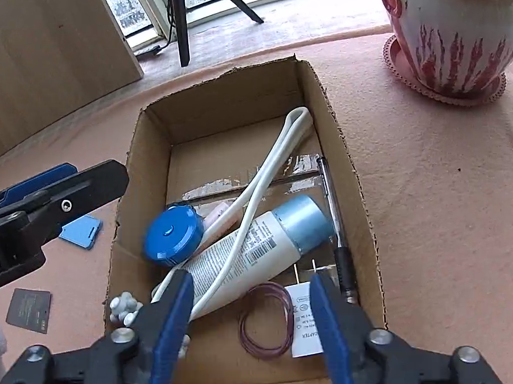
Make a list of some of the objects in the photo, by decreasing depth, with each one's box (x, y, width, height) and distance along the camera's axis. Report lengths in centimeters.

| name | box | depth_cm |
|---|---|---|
| pink plant saucer | [383, 34, 124, 73] | 30.5 |
| dark gray card | [6, 288, 46, 45] | 28.3 |
| white cable | [152, 107, 160, 213] | 27.1 |
| blue round lid | [144, 205, 60, 62] | 22.9 |
| blue round lid | [272, 195, 62, 60] | 20.9 |
| black pen | [317, 157, 42, 147] | 20.2 |

